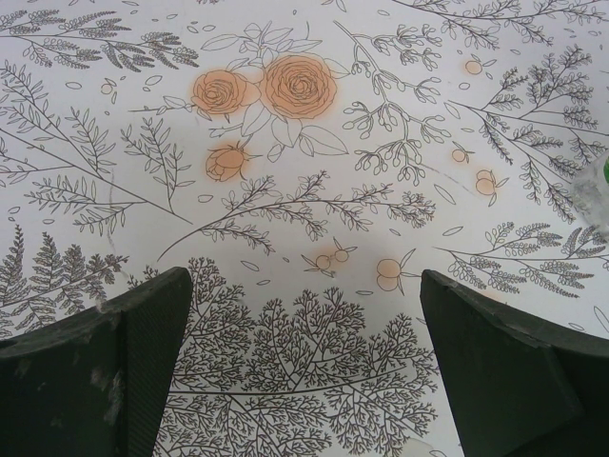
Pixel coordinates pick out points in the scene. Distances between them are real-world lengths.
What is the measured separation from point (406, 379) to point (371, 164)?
0.101m

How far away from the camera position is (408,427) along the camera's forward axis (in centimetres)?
15.7

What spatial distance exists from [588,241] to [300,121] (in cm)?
15.5

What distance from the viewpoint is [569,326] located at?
0.559 feet

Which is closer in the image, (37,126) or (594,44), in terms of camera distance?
(37,126)

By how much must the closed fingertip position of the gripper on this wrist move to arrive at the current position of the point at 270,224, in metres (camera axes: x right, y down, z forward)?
(-0.015, -0.021, 0.027)

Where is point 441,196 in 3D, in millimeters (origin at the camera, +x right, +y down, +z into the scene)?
(69, -16, 183)

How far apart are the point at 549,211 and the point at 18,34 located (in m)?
0.289

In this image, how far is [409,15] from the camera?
21.0cm

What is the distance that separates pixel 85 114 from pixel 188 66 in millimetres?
58

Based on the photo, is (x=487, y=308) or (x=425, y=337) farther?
(x=425, y=337)

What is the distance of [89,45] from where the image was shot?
0.643 ft

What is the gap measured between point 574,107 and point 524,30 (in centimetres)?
5.3

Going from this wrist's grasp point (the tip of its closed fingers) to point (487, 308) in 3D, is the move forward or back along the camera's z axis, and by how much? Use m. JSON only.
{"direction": "back", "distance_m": 0.052}

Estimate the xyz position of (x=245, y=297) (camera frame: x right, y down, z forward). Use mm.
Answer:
(-25, 31, 167)

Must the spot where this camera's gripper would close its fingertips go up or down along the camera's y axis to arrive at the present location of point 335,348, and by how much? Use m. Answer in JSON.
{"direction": "down", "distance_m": 0.034}

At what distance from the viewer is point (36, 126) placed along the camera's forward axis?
18.3 centimetres

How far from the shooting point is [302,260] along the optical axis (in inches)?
6.78

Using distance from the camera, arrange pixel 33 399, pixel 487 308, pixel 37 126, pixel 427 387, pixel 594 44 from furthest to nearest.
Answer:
1. pixel 594 44
2. pixel 37 126
3. pixel 427 387
4. pixel 487 308
5. pixel 33 399

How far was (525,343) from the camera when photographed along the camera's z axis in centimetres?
7.5

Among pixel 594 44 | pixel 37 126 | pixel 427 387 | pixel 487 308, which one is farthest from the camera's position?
pixel 594 44

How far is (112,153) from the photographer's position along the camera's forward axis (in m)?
0.181

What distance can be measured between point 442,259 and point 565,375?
0.377 ft

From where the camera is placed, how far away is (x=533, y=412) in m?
0.073

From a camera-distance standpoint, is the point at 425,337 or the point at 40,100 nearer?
the point at 425,337

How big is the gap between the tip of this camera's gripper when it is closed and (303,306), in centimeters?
2.4

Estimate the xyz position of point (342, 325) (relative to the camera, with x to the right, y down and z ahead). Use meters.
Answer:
(0.018, 0.043, 0.166)
